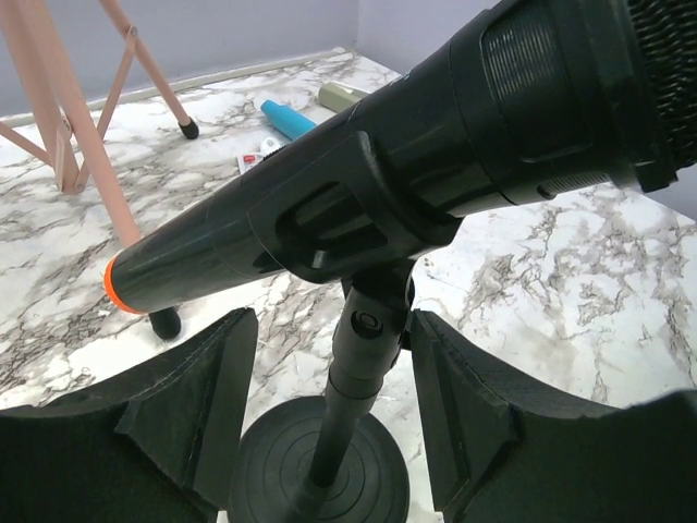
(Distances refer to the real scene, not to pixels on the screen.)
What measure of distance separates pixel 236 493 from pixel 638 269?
48.0 cm

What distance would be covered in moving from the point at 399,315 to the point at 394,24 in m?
0.809

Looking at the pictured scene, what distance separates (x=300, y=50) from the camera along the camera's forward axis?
77.8cm

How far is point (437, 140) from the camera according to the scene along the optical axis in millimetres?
91

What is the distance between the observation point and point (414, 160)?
9.6 centimetres

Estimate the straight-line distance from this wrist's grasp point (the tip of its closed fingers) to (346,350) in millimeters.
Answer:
12

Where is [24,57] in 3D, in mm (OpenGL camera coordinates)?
(-230, 147, -297)

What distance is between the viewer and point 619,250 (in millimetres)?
506

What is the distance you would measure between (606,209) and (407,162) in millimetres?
576

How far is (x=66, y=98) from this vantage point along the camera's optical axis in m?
0.252

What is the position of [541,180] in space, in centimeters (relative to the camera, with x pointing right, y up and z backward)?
(3.8, 1.8, -8.6)

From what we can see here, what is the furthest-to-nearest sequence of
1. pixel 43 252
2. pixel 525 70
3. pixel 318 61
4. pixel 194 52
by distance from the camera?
pixel 318 61, pixel 194 52, pixel 43 252, pixel 525 70

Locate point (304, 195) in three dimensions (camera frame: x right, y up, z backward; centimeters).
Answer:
(-1.3, 1.9, -11.4)

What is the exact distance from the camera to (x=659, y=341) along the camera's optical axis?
0.408 meters

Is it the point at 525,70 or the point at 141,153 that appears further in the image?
the point at 141,153

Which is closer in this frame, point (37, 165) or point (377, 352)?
point (377, 352)

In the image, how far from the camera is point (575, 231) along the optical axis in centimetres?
51.6

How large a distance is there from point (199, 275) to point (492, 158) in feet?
0.379

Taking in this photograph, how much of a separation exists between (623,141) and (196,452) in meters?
0.105

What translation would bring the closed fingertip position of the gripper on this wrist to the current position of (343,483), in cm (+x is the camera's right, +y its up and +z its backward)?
(0.2, -11.0, -10.3)

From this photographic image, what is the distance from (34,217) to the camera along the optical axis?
0.386 m

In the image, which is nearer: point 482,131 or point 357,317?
point 482,131

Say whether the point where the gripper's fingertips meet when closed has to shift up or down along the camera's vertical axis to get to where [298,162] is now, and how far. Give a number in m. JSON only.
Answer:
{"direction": "up", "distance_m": 0.047}

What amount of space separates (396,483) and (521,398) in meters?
0.215

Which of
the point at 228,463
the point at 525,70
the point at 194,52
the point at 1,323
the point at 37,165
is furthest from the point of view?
the point at 194,52

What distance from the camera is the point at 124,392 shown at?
0.251 feet

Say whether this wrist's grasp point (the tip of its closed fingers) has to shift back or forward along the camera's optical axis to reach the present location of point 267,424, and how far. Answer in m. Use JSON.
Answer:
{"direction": "forward", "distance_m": 0.123}
